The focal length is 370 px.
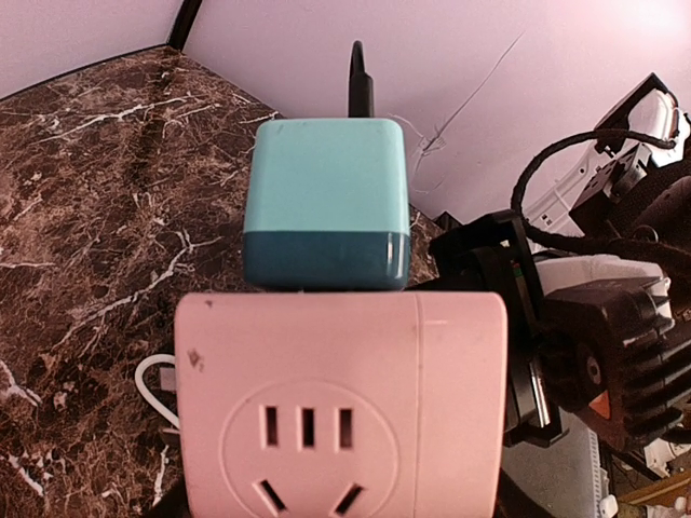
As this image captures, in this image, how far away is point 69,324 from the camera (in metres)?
0.26

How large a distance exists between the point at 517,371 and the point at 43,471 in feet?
1.03

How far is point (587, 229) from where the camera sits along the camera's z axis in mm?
200

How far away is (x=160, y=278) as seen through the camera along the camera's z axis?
345 millimetres

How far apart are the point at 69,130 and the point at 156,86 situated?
19.8cm

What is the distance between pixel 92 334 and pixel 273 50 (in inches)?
25.55

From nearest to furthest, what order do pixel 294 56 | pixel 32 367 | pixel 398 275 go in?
1. pixel 398 275
2. pixel 32 367
3. pixel 294 56

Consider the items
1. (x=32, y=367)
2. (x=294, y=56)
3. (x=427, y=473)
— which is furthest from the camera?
(x=294, y=56)

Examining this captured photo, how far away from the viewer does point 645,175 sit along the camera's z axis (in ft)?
0.60

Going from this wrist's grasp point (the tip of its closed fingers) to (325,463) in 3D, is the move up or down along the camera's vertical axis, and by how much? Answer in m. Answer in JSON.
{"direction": "up", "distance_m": 0.019}

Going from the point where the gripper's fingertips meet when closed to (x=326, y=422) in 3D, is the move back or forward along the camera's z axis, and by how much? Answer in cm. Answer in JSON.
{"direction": "back", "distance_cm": 3.4}

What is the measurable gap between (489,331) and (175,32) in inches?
34.92

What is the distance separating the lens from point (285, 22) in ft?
2.08

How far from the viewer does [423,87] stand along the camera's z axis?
65.1 cm

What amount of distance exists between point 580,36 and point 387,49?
0.38 metres

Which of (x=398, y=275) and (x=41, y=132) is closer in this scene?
(x=398, y=275)

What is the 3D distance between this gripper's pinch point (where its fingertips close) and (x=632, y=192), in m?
0.22

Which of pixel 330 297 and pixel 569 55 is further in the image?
pixel 569 55

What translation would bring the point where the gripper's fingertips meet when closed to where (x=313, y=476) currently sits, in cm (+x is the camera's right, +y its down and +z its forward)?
(-0.6, -1.7, -3.6)

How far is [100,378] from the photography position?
25.6 cm

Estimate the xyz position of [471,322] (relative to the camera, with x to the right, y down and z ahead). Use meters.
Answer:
(0.023, 0.010, 0.059)

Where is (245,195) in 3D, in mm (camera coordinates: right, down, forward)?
(-122, -87, 485)

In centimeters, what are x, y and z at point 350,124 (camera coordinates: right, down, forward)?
(0.4, -3.5, 9.2)

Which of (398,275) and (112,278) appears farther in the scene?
(112,278)

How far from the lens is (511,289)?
0.429 feet

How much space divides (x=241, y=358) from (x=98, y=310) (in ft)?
1.00

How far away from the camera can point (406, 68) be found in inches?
25.06
